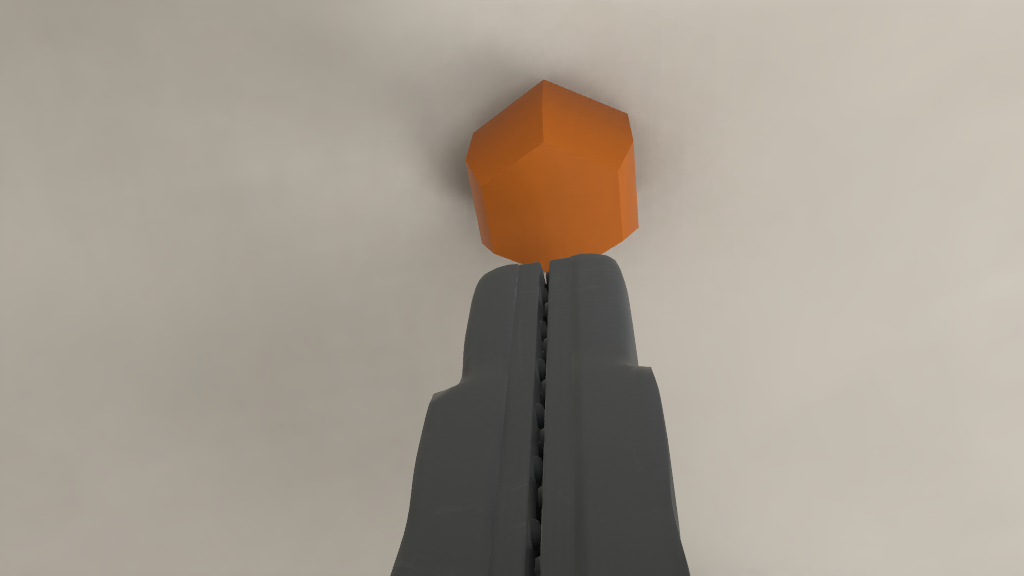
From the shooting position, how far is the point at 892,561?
0.211 m

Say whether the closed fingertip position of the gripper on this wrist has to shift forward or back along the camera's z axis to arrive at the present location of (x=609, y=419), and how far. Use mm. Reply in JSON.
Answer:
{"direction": "back", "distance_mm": 58}

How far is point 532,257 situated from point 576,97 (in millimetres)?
32

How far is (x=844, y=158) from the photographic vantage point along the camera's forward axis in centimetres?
14.2

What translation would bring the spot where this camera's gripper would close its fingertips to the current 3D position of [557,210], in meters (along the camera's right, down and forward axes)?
(0.000, -0.002, -0.006)

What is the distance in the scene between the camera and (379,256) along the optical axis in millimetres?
162

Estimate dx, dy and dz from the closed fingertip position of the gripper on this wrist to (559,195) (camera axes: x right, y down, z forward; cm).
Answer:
(0.0, -0.5, -0.8)

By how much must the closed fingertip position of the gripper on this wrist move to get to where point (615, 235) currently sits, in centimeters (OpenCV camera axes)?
(1.1, 0.2, -0.4)

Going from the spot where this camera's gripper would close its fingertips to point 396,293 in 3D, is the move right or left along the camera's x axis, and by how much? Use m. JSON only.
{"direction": "left", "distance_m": 0.036}

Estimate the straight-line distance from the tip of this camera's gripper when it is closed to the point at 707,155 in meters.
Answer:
0.036

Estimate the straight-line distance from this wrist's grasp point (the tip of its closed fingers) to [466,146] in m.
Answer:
0.027

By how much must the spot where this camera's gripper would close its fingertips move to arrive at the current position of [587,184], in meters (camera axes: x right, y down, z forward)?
(0.005, -0.007, -0.009)

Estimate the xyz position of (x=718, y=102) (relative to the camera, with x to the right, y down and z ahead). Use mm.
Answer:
(40, -36, 138)

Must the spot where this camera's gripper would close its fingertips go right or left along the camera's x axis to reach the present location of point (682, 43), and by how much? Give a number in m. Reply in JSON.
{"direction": "right", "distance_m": 0.024}

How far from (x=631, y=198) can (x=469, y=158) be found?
0.102 feet

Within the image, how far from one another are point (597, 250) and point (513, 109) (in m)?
0.032

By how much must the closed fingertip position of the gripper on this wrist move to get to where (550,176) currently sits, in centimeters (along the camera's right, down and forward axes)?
(-0.1, -0.8, -1.0)

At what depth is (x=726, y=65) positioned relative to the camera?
13.4cm

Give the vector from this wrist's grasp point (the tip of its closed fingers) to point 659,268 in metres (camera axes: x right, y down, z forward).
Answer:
(0.025, 0.007, 0.025)

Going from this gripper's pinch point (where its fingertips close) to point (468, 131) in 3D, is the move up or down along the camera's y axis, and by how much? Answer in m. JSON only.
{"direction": "up", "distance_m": 0.020}
